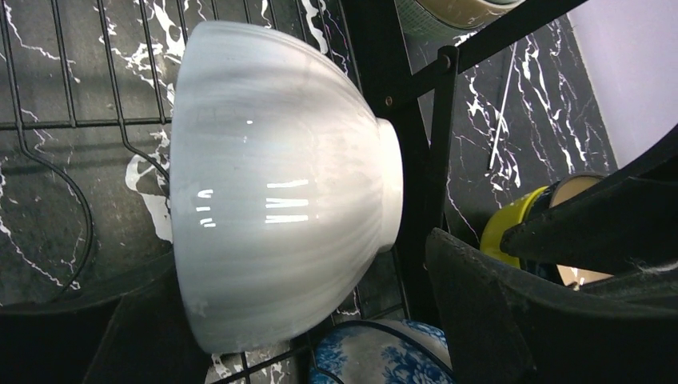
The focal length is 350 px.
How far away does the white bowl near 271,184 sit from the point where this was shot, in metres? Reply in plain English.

It's about 0.081 m away.

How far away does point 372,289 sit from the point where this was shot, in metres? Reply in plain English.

It's about 0.231 m away.

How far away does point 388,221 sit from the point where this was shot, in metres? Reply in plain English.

It's about 0.114 m away.

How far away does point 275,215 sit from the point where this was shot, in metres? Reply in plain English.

It's about 0.080 m away.

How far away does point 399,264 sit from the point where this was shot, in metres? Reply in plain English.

It's about 0.214 m away.

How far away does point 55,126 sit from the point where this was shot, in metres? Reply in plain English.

It's about 0.163 m away.

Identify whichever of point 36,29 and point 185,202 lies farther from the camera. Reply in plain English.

Point 36,29 is further.

